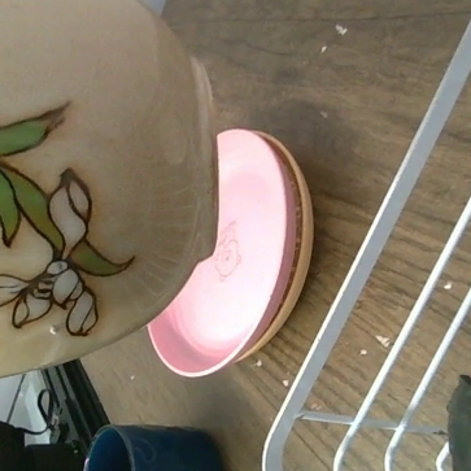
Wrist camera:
Input: Side of the dish rack at column 393, row 204 with respect to the end effector: left or right? Tell me briefly.
Output: Right, that's it.
Input: Suppose you drive the end effector forward by 0.2 m. Would you still come up short of the dish rack at column 393, row 204? Answer yes or no.
Output: No.
